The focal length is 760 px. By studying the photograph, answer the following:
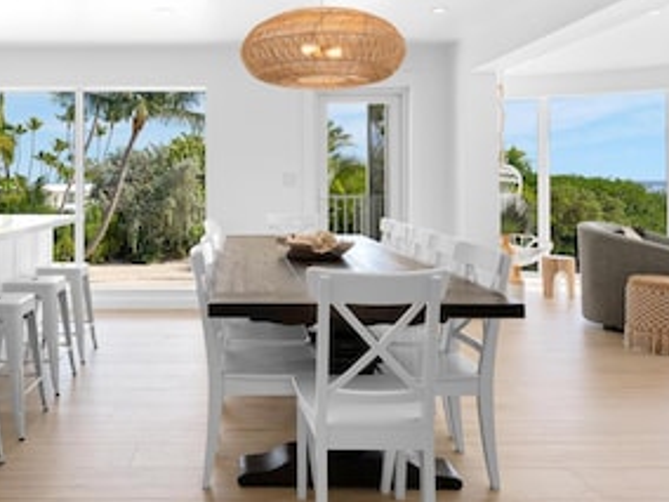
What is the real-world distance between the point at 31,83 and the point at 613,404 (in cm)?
542

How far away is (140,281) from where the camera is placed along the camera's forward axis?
24.5ft

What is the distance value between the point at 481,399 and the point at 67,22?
14.8 feet

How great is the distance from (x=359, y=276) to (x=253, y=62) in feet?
7.02

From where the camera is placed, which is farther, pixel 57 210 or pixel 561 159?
pixel 561 159

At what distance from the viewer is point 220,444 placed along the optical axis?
11.2ft

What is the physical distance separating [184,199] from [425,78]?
2572 millimetres

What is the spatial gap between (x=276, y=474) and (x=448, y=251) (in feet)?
4.53

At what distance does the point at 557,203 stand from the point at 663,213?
150cm

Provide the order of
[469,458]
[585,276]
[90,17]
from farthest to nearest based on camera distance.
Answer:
1. [585,276]
2. [90,17]
3. [469,458]

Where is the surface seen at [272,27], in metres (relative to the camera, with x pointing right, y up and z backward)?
(-0.33, 1.16, -3.90)

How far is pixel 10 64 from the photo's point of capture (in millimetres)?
6676

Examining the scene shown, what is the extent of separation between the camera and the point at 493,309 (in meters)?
2.58

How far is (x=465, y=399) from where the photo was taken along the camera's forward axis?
4332 mm

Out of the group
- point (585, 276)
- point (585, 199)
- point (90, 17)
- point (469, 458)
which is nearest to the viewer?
point (469, 458)

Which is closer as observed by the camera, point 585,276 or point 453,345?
point 453,345

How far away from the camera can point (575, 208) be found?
10.3m

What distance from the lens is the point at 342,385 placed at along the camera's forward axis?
2.49 metres

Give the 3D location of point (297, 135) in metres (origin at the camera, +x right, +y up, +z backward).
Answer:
(-0.36, 1.08, -7.08)

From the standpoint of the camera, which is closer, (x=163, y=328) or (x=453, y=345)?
(x=453, y=345)

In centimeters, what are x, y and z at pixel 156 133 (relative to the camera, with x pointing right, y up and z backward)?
(-180, 119, -748)

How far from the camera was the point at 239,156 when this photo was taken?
23.0 feet

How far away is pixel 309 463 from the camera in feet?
10.0
